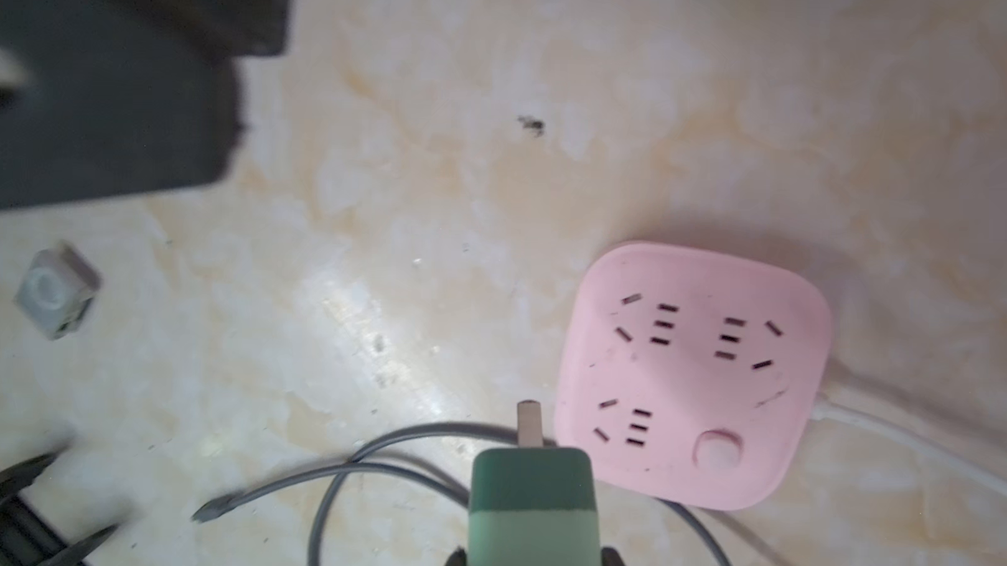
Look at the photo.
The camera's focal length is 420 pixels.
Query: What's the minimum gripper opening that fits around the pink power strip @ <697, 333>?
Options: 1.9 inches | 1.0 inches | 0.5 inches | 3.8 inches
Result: 3.8 inches
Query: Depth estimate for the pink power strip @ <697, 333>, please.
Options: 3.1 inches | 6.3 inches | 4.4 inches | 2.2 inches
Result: 6.3 inches
